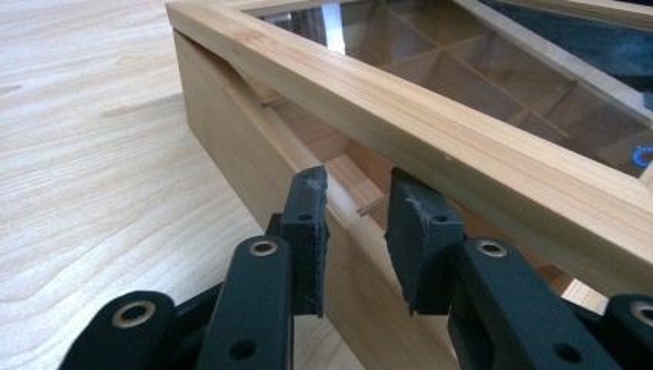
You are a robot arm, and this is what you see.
**Find the depth of point column 54, row 107.
Options: 22.8 centimeters | 107.4 centimeters | 49.4 centimeters | 10.5 centimeters**
22.8 centimeters

**quick check: point column 538, row 338 or point column 54, row 287 closer to cam?
Options: point column 54, row 287 | point column 538, row 338**
point column 538, row 338

**In this picture, how far from the camera is point column 282, row 198?
Options: 15.7 centimeters | 25.0 centimeters**
15.7 centimeters

**Pick the nearer of point column 264, row 196 and point column 456, row 335.
Options: point column 456, row 335 | point column 264, row 196**
point column 456, row 335

